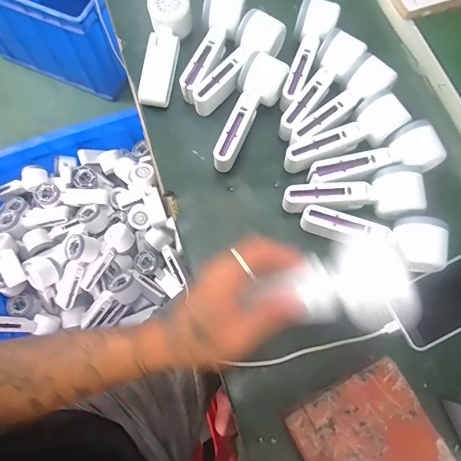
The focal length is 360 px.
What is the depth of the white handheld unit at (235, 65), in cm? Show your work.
Edges: (269, 15), (201, 116)
Actual span ≈ 16.6 cm
Apparent span = √((269 - 201)² + (116 - 15)²) = 122 px
Depth = focal length · actual span / apparent span = 360 · 16.6 / 122 = 49.0 cm
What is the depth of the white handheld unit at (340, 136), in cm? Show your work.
Edges: (285, 171), (404, 107)
Actual span ≈ 17.4 cm
Apparent span = √((404 - 285)² + (171 - 107)²) = 135 px
Depth = focal length · actual span / apparent span = 360 · 17.4 / 135 = 46.4 cm
